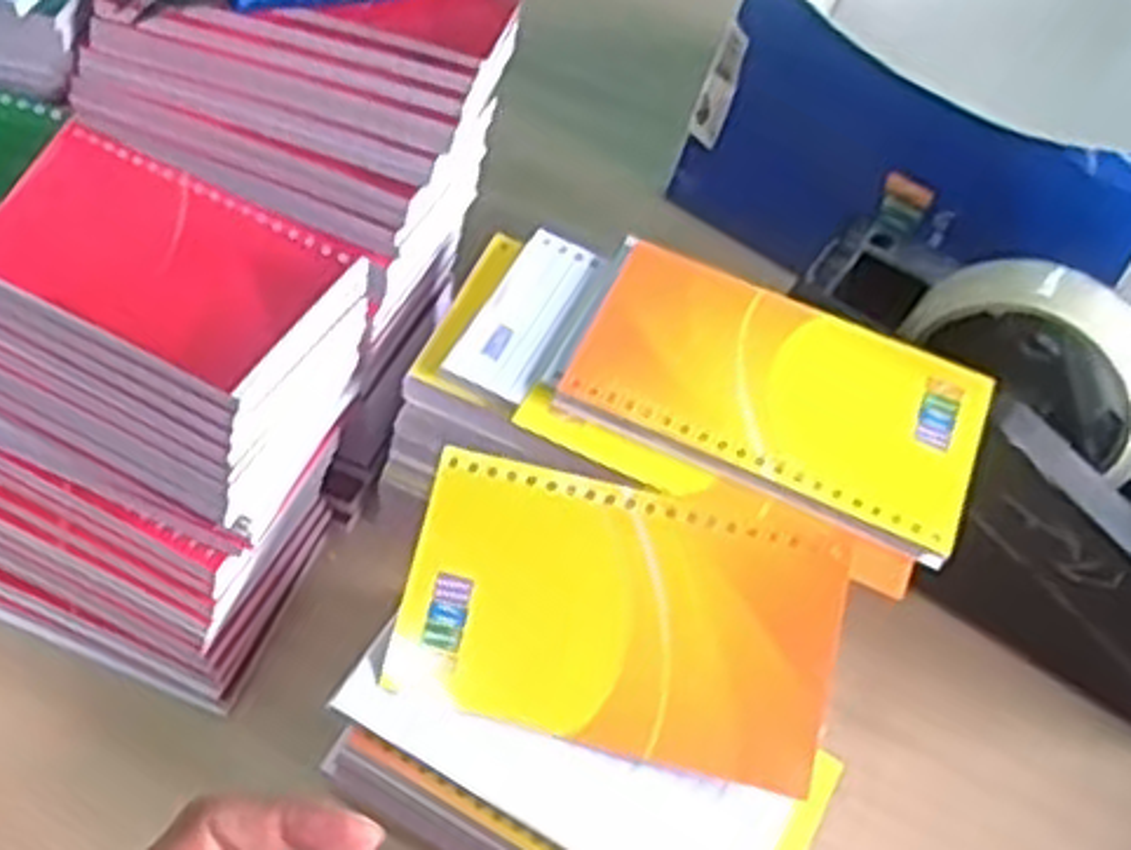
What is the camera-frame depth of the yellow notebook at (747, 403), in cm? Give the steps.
Edges: (589, 317), (970, 483)
True size across the line of sight ≈ 13.7 cm
Size in pixels = √((970 − 589)² + (483 − 317)²) = 416 px
Focal length ≈ 1330 px
Distance from the camera = focal length × true size / size in pixels = 1330 × 13.7 / 416 = 43.8 cm
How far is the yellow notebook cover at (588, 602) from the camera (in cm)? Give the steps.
Edges: (410, 563), (834, 668)
True size across the line of sight ≈ 13.2 cm
Size in pixels = √((834 − 410)² + (668 − 563)²) = 437 px
Distance from the camera = focal length × true size / size in pixels = 1330 × 13.2 / 437 = 40.2 cm
